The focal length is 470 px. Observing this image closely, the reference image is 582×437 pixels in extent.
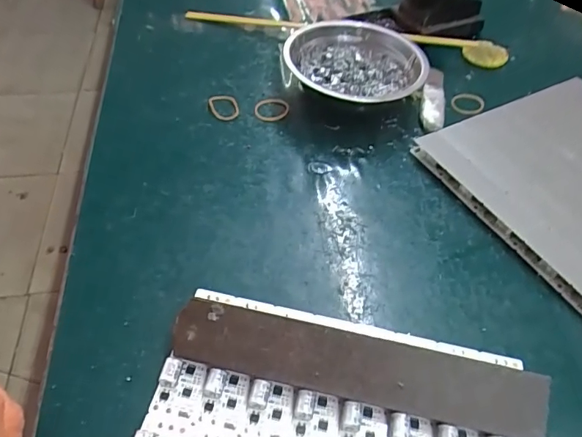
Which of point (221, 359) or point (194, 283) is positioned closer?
point (221, 359)

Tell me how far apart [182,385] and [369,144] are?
0.237 m

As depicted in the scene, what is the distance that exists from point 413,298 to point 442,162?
0.127 metres

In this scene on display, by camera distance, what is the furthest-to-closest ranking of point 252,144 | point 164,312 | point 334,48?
point 334,48 > point 252,144 > point 164,312

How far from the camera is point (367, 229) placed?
0.339 meters

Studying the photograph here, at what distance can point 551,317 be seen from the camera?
30.2 cm

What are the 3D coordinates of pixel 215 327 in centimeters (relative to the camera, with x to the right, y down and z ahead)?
(-4.2, 6.1, 26.3)

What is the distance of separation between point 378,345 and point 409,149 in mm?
192

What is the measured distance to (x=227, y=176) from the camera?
0.370m

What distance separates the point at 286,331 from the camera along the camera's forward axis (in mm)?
259

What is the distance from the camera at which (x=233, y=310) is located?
0.265 m

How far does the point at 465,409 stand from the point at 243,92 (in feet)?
1.041

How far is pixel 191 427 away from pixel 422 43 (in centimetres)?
40.1

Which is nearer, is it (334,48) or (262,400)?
(262,400)

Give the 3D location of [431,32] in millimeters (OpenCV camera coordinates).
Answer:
(144, -191, 483)

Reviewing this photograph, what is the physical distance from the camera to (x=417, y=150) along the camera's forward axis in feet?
1.272

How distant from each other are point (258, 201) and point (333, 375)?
0.149 m

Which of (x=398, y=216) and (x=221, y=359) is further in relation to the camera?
(x=398, y=216)

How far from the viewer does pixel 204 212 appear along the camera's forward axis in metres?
0.345

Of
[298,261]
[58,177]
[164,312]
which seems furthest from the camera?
[58,177]

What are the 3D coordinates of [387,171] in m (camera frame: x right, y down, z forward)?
(0.077, -0.037, 0.377)

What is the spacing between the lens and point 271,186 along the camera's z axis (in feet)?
1.192

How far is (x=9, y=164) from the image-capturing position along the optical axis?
1.418 metres
